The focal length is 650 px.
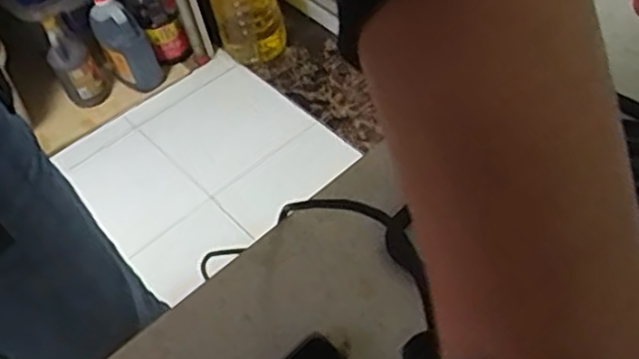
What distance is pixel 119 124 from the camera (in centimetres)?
159.2

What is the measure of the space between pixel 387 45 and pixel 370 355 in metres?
0.214

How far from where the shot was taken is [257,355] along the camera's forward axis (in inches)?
14.63

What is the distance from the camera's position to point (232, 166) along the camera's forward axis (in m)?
1.497

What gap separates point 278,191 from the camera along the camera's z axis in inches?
56.13

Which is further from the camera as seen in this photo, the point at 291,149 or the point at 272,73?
the point at 272,73

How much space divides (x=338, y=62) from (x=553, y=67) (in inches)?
57.20

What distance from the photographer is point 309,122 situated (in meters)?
1.528

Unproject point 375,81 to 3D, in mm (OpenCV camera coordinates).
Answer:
(17, -30, 199)

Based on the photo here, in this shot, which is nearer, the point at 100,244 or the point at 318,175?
the point at 100,244

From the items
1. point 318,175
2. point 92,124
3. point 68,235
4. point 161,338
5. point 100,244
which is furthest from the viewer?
point 92,124

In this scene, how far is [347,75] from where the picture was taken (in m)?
1.566

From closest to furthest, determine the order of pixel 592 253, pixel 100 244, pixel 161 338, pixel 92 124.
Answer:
pixel 592 253 < pixel 161 338 < pixel 100 244 < pixel 92 124

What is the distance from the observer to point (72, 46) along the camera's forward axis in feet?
5.069

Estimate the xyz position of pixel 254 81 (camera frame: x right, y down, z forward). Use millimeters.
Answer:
(-154, -242, 1637)

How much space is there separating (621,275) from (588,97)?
0.147ft

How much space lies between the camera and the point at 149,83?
1636 millimetres

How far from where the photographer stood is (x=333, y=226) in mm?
411

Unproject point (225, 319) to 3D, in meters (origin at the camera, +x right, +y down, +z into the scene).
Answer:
(-0.051, 0.079, 0.391)

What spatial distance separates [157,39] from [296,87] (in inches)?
13.70

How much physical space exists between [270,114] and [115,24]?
0.391 metres

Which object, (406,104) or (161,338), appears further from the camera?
(161,338)

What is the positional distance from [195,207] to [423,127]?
1295 mm
